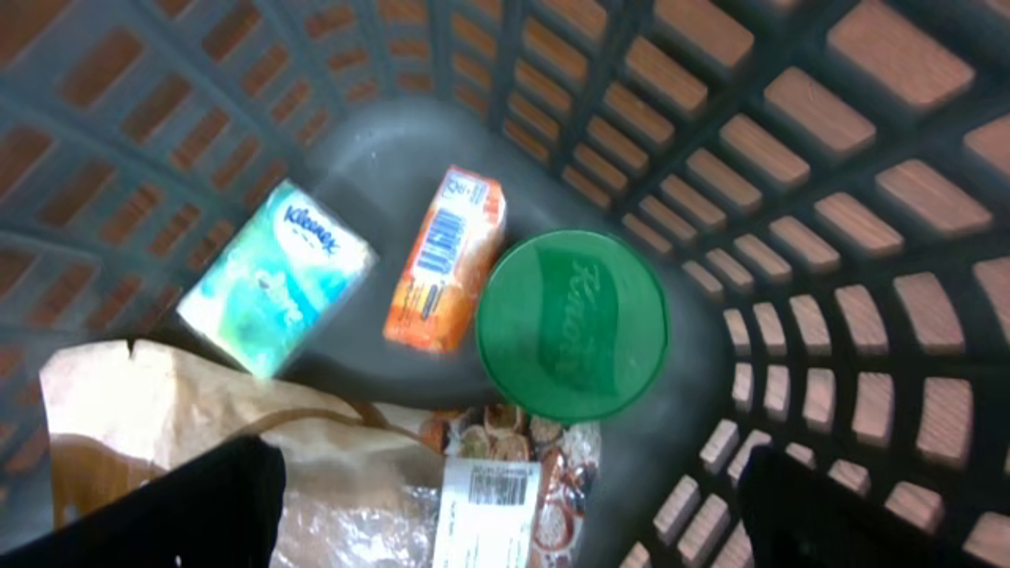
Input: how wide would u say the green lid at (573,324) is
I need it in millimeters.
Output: 63 mm
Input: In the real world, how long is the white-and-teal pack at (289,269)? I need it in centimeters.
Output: 7.4 cm
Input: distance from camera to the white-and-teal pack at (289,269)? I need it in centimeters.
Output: 22.2 cm
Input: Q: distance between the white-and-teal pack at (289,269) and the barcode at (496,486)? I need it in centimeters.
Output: 12.8 cm
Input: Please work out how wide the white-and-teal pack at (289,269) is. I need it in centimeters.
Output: 5.0 cm
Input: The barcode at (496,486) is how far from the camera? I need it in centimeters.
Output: 20.8 cm
